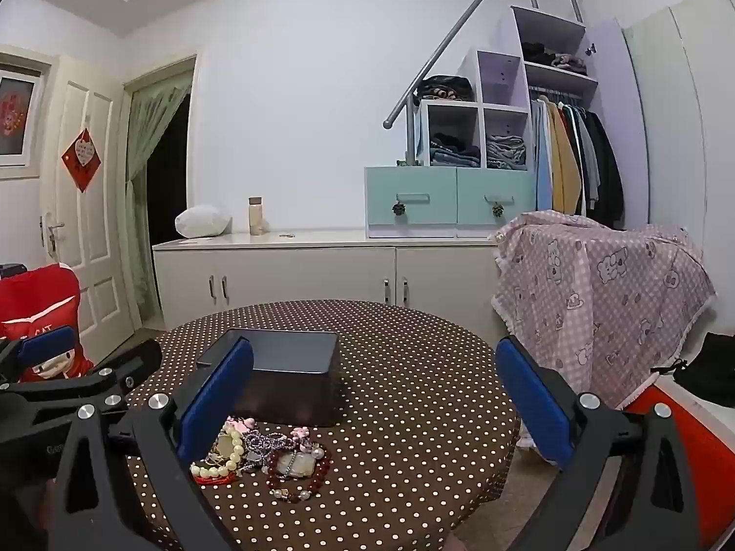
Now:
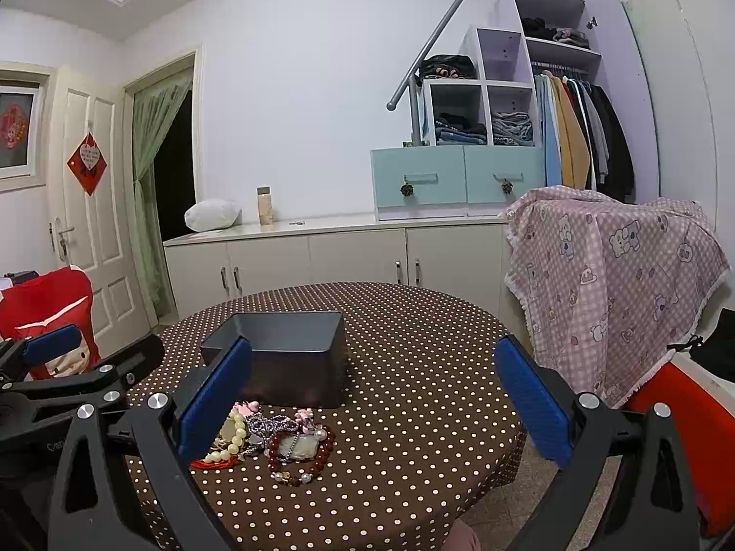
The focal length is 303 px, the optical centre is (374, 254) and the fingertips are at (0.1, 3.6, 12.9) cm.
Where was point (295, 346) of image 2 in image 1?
[292, 366]
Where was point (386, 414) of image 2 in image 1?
[380, 435]
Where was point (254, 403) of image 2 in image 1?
[250, 419]
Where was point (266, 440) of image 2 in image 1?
[264, 458]
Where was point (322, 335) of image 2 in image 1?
[318, 356]
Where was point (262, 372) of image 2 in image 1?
[256, 386]
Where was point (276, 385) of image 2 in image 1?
[269, 399]
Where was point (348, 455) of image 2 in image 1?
[345, 473]
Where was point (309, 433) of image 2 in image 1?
[306, 451]
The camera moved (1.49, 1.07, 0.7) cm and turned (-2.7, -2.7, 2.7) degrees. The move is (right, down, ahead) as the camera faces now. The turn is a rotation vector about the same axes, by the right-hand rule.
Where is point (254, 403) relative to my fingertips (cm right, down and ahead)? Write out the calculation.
In image 1: (250, 419)
Lens distortion: too large to triangulate
Depth by eye ≈ 25.7 cm
Right of the camera ≈ -11.8 cm
Down from the camera ≈ 14.8 cm
Offset = (right, down, depth) - fingertips = (-11.8, 14.8, 25.7) - (0.1, 3.6, 12.9) = (-11.9, 11.2, 12.8) cm
Between the fingers? no
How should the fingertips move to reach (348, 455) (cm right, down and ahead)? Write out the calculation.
In image 1: (345, 473)
Lens distortion: noticeable, but triangulation still works here
With the camera's turn undone = (345, 473) rotated by (2.7, 2.7, -2.7) degrees = (370, 452)
Parallax in x = 370 - 348 = 22 px
Pixels from centre = 370 - 374 = -4 px
Depth = (focal length × move right - pixels from centre × move ahead) / parallax = (303 × 1.49 - (-4) × 0.7) / 22 = (451.47 - (-2.8)) / 22 = 454.27 / 22 = 20.6 cm
Right of the camera ≈ -2.1 cm
Down from the camera ≈ 16.3 cm
Offset = (right, down, depth) - fingertips = (-2.1, 16.3, 20.6) - (0.1, 3.6, 12.9) = (-2.2, 12.7, 7.7) cm
Between the fingers? no
